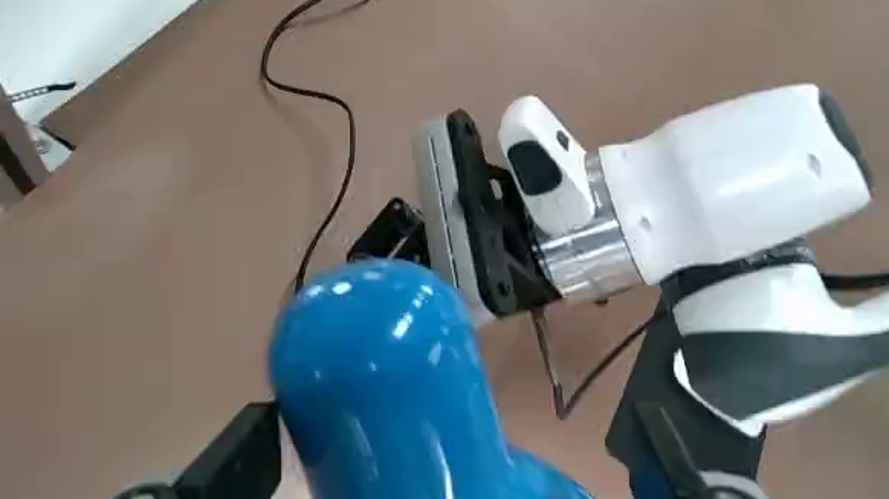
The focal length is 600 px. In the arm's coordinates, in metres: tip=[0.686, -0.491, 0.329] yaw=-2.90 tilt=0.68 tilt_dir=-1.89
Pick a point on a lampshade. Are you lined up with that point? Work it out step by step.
Lampshade: at (388, 395)
Going straight down, the gripper lands at: (460, 412)
Offset right in the image ~ -0.026 m
Offset up in the image ~ -0.001 m
Image right, in the arm's axes = (cos(yaw), sin(yaw)) = (cos(-2.90), sin(-2.90)) = (-0.971, -0.239)
Image up, in the arm's axes = (-sin(yaw), cos(yaw)) = (0.239, -0.971)
Move = offset right * image right + offset up * image up = -0.026 * (-0.971, -0.239) + (-0.001) * (0.239, -0.971) = (0.025, 0.007) m
Target = tip + move = (0.686, -0.491) + (0.025, 0.007) = (0.711, -0.484) m
Distance to move = sqrt(0.025**2 + 0.007**2) = 0.026 m
Lined up (within 0.02 m)? 0.026 >= 0.02, so no
